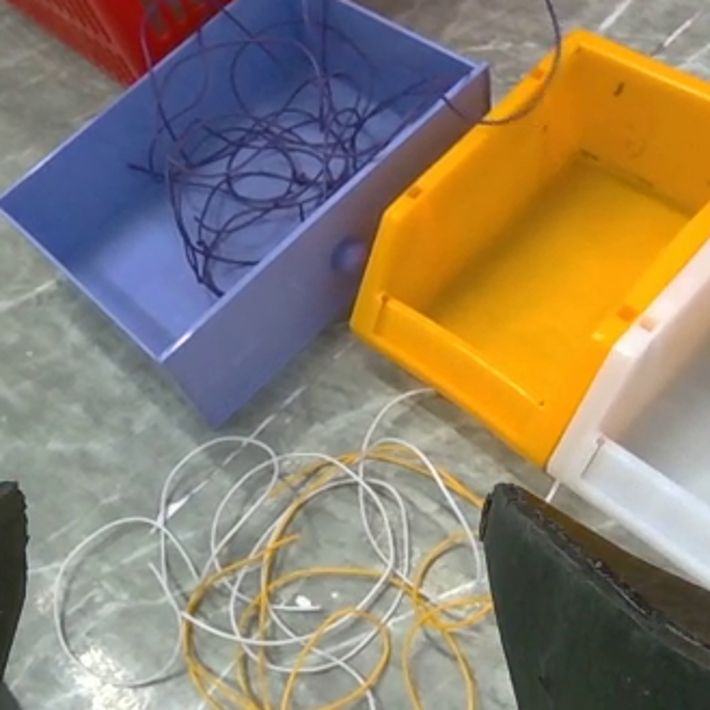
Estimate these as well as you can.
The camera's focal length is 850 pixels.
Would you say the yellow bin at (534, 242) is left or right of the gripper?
The answer is right.

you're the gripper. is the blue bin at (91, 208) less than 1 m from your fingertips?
yes

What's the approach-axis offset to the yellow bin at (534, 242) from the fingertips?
Something like 0.276 m.

